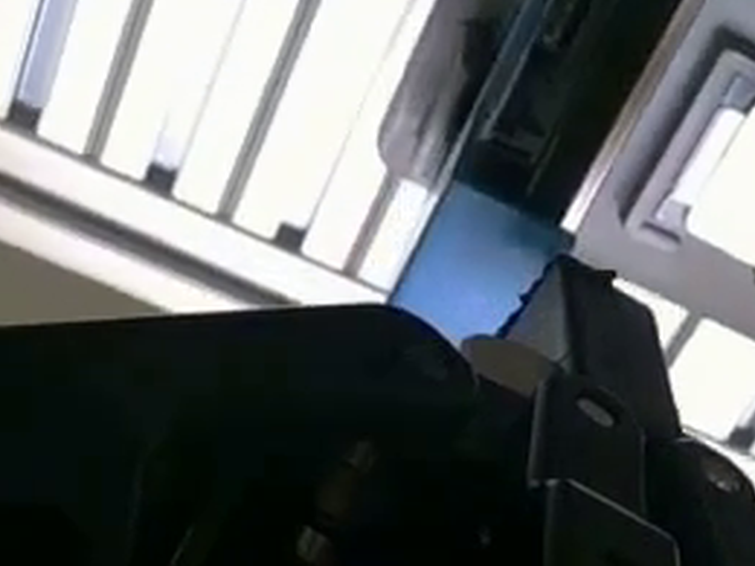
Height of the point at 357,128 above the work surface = 0.0 centimetres
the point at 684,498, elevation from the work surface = 21.5 centimetres
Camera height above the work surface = 30.8 centimetres
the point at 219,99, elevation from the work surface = 0.0 centimetres
